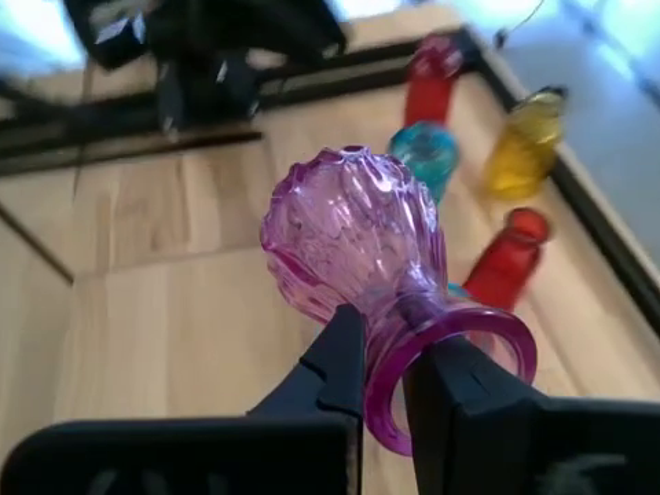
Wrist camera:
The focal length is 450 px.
Operator: What's the distance between the spot at pixel (118, 134) and the spot at pixel (94, 470), in cm? Answer in JSON.
Robot: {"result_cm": 60.0}
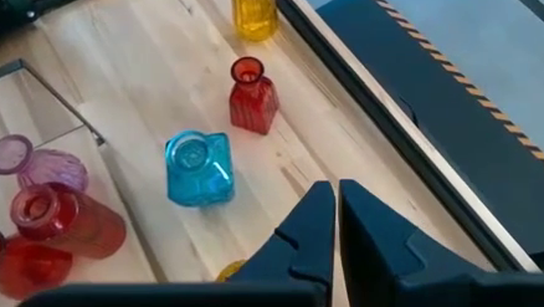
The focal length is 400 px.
Operator: What's the distance between the spot at pixel (378, 108) and the spot at pixel (258, 201), in cm? Answer in JSON.
Robot: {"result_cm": 20.1}
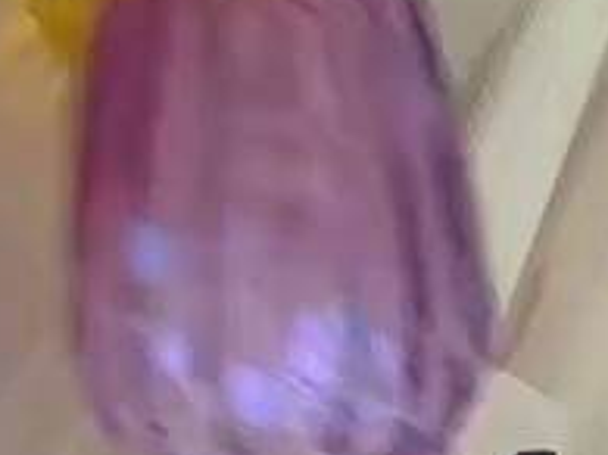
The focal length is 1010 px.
Operator: What's the distance between the spot at pixel (35, 260) and the spot at pixel (516, 191), in cm? Answer in JSON.
Robot: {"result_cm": 18.5}
